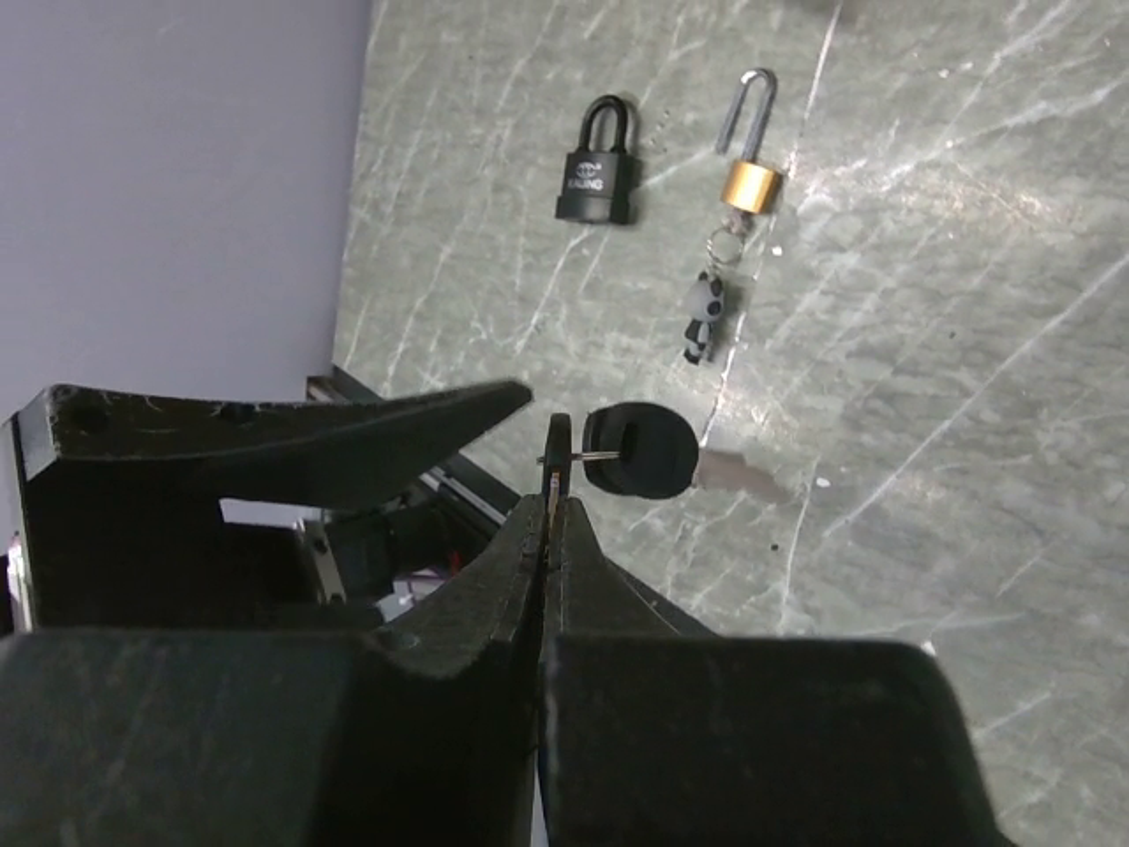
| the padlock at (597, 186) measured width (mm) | 48 |
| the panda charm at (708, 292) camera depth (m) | 0.43 |
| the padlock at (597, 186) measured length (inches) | 4 |
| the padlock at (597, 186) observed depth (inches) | 19 |
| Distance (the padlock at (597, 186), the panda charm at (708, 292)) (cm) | 12 |
